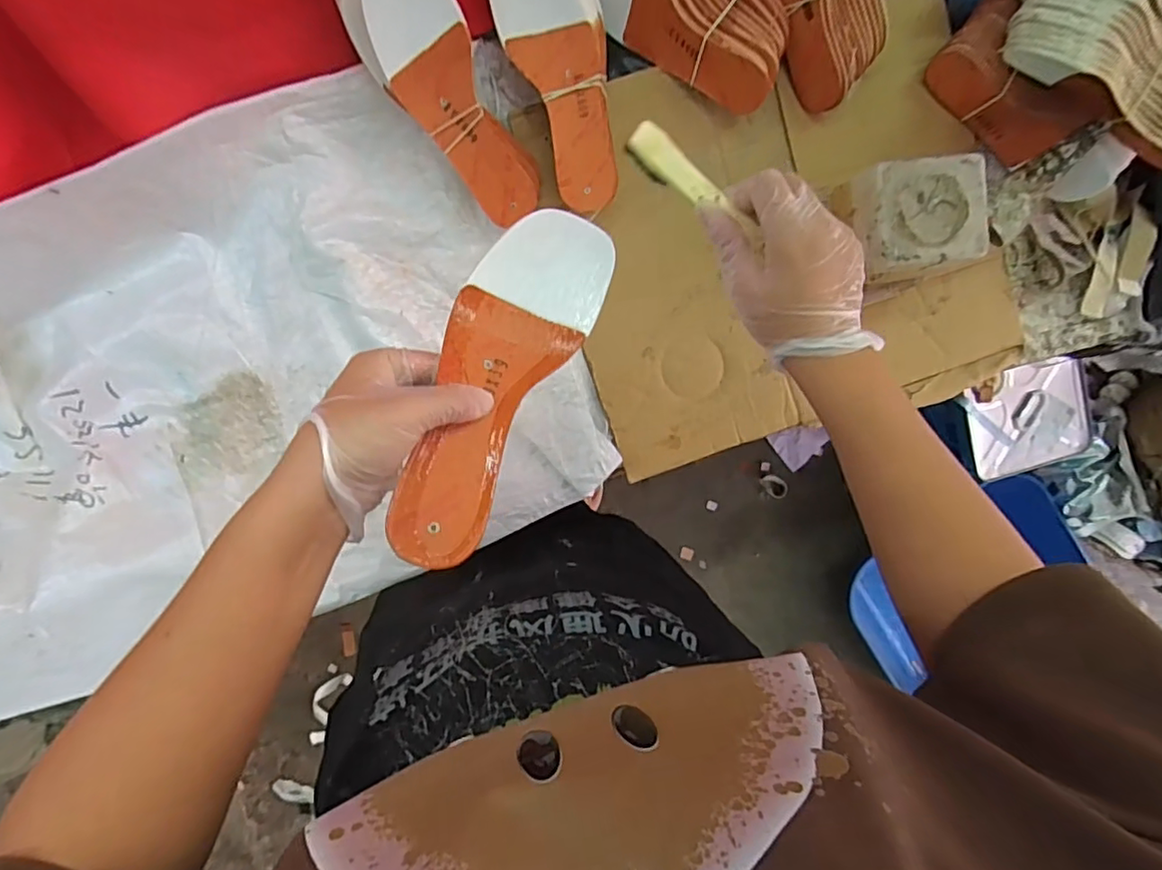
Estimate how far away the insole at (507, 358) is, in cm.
37.0
